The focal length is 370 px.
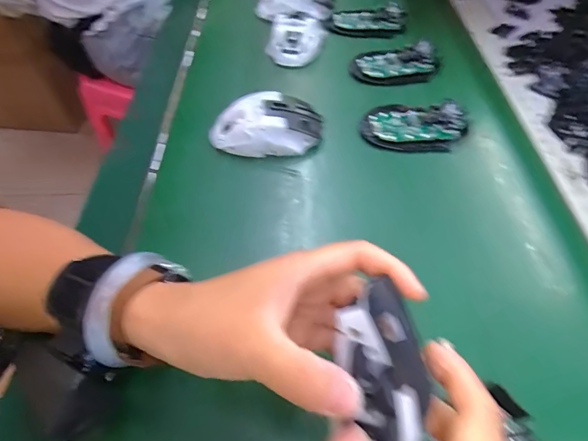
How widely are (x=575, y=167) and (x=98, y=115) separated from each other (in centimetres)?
105.4

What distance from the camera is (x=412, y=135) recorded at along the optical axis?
386 millimetres

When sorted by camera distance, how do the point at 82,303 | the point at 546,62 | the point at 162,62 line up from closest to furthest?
the point at 82,303, the point at 546,62, the point at 162,62

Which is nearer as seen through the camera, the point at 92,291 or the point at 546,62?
the point at 92,291

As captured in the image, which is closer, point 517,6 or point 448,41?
point 448,41

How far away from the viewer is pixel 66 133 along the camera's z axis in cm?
155.6

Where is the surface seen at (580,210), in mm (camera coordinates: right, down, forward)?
(266, -9, 336)

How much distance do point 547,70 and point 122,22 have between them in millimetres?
777

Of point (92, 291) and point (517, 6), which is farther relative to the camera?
point (517, 6)

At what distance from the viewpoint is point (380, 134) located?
38.7 centimetres

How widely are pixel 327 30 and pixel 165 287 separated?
0.427m

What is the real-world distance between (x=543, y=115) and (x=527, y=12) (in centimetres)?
26.1

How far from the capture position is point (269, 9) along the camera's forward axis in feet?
1.763

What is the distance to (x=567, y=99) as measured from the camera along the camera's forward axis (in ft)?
1.371

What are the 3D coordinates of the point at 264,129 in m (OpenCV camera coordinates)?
(-0.029, -0.089, 0.364)

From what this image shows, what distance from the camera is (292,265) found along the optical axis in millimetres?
193

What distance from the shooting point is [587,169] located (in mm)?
366

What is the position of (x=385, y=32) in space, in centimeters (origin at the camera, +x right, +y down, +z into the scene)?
(12.8, -26.3, 51.1)

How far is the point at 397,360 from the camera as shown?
0.501 feet

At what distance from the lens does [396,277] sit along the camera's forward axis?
0.193 m

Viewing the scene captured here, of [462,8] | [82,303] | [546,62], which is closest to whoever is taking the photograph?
[82,303]

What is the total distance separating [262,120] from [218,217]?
0.107 metres

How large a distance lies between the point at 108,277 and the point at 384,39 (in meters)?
0.468
